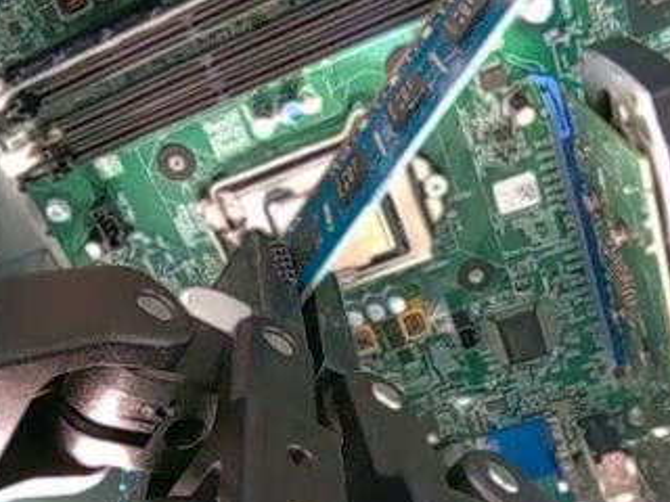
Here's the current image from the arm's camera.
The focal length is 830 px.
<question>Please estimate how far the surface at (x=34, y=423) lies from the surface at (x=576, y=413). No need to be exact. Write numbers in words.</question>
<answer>twenty-five centimetres</answer>
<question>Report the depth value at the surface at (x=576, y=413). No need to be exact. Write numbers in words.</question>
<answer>thirty-two centimetres</answer>
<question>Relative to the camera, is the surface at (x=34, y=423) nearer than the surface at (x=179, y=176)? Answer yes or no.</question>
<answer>yes</answer>
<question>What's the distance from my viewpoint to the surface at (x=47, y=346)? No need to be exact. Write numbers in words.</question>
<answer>nine centimetres</answer>
